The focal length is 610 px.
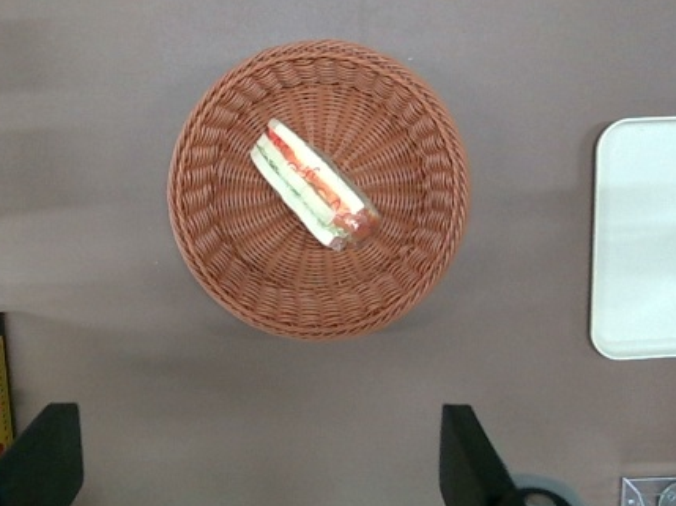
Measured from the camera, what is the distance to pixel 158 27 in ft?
1.890

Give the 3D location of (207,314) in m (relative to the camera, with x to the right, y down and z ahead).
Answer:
(-0.138, 0.064, 0.641)

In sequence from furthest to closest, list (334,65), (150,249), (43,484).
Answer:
1. (150,249)
2. (334,65)
3. (43,484)

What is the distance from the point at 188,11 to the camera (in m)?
0.575

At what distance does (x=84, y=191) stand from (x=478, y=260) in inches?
16.21

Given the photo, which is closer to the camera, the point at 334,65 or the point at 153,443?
the point at 334,65

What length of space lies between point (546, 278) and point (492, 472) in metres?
0.570

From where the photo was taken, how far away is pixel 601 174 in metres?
0.630

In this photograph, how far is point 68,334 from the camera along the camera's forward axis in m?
0.637

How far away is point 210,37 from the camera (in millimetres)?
581

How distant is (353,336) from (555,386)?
0.803ft

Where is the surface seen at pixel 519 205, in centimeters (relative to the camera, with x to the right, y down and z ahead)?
(18.6, -4.9, 63.7)

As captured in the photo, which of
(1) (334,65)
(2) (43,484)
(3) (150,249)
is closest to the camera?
(2) (43,484)

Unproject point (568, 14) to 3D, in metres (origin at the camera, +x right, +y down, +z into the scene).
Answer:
(0.226, -0.234, 0.596)

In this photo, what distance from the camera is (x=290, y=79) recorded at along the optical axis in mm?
569

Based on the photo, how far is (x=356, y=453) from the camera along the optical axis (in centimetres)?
68.2

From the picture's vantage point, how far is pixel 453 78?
606 mm

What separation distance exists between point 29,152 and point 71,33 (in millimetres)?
125

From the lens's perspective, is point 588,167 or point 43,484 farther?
point 588,167

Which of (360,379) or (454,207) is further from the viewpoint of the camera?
(360,379)

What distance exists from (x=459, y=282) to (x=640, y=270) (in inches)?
7.52

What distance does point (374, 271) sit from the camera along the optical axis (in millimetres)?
619

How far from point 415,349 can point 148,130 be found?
358mm
